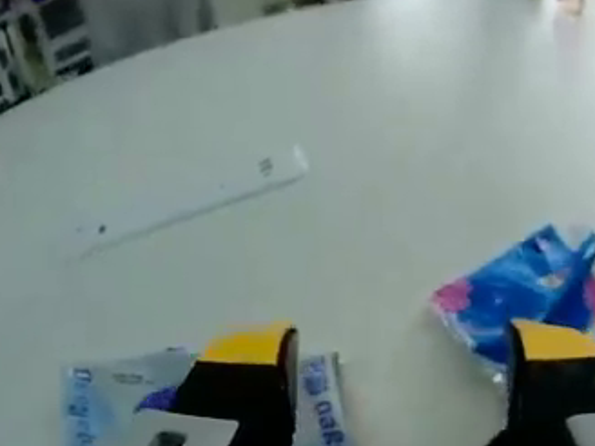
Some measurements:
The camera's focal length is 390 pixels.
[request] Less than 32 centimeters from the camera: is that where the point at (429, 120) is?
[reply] no
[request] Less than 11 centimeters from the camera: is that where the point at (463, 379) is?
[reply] no
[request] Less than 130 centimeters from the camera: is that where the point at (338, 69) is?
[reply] yes
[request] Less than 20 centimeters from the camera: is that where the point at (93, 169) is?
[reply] no
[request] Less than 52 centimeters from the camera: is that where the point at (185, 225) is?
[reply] yes
